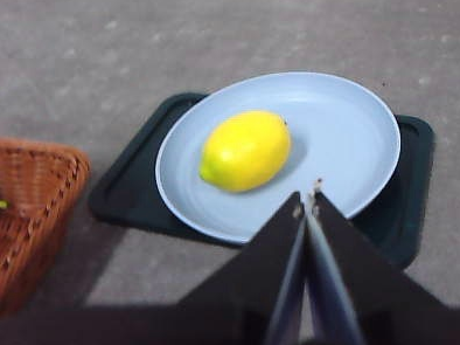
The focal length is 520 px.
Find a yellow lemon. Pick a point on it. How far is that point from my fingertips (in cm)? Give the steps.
Where the fingertips would meet: at (311, 230), depth ≈ 12.3 cm
Yellow lemon: at (245, 151), depth ≈ 39.2 cm
Forward = object depth - fingertip depth = 39.2 - 12.3 = 26.9 cm
Right of the fingertips ≈ -4.7 cm
Down from the fingertips ≈ 0.6 cm
Distance = sqrt(forward^2 + right^2 + down^2) = sqrt(26.9^2 + (-4.7)^2 + 0.6^2) = 27.3 cm
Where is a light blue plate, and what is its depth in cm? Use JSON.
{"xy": [350, 123], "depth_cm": 46.4}
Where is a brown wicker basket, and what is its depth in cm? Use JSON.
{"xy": [7, 215], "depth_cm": 43.1}
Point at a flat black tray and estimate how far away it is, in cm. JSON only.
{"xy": [409, 177], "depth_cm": 42.4}
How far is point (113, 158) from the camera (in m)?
0.486
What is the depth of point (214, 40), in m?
0.642
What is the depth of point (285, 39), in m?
0.628
